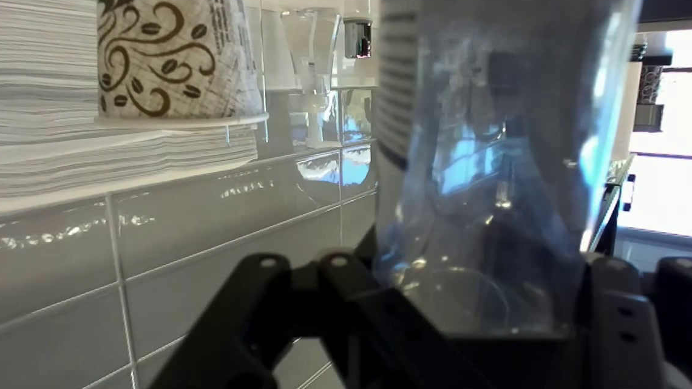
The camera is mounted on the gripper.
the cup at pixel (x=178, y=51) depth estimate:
0.209 m
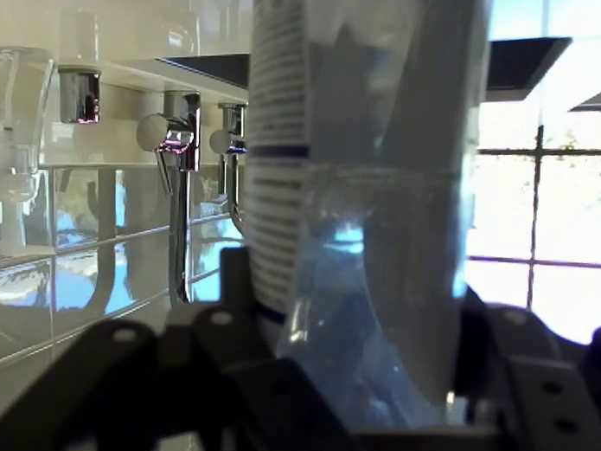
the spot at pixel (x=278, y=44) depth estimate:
0.134 m
